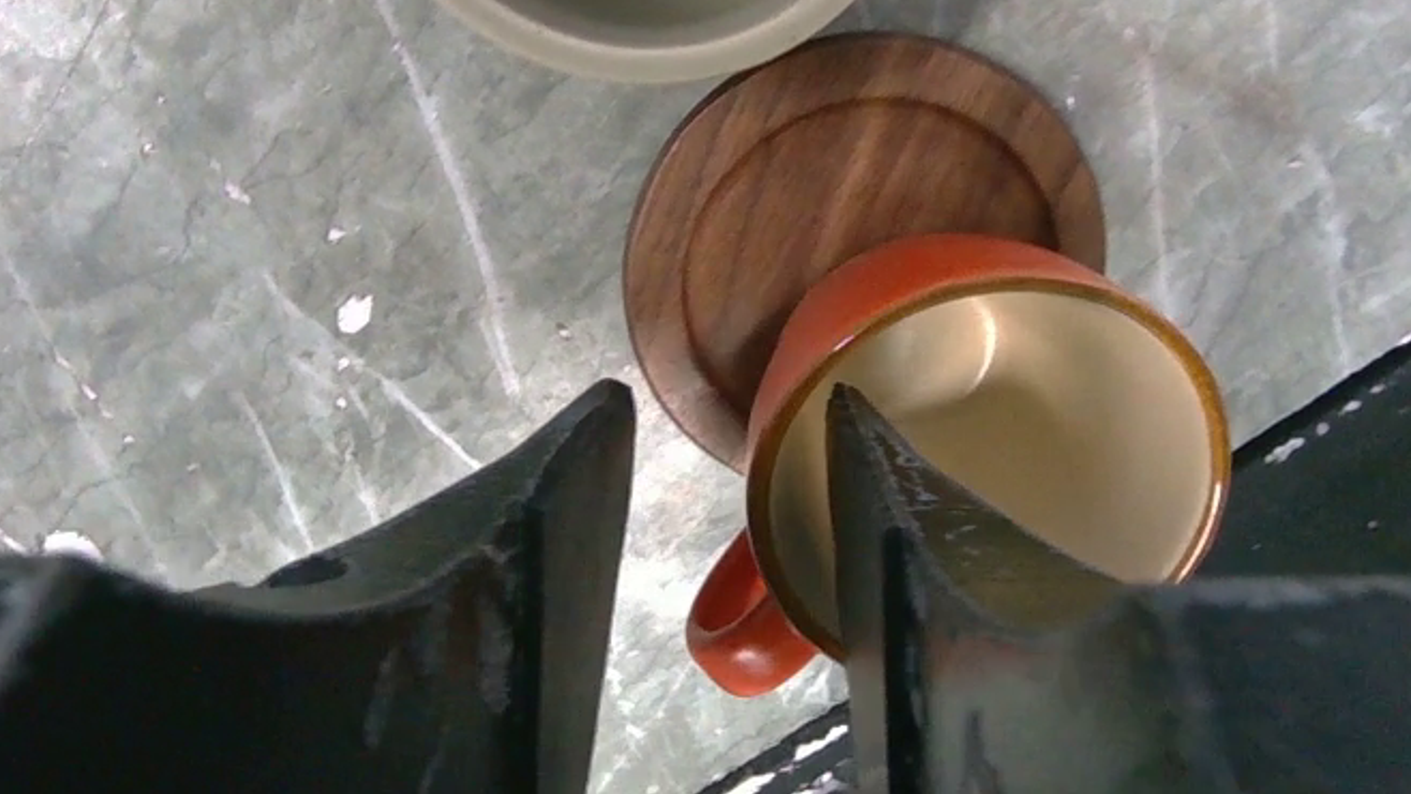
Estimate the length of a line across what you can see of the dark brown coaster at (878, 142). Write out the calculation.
Actual span ≈ 8.5 cm
Edges: (631, 331), (1047, 101)
Span in pixels = sqrt((1047 - 631)^2 + (331 - 101)^2) = 475 px
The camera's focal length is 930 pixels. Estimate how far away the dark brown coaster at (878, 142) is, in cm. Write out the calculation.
Distance from the camera = focal length * actual span / span in pixels = 930 * 8.5 / 475 = 16.6 cm
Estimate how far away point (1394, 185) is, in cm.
18.2
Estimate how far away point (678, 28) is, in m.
0.11
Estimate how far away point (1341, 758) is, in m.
0.03
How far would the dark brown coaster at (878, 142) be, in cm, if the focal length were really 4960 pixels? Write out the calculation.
Distance from the camera = focal length * actual span / span in pixels = 4960 * 8.5 / 475 = 88.8 cm
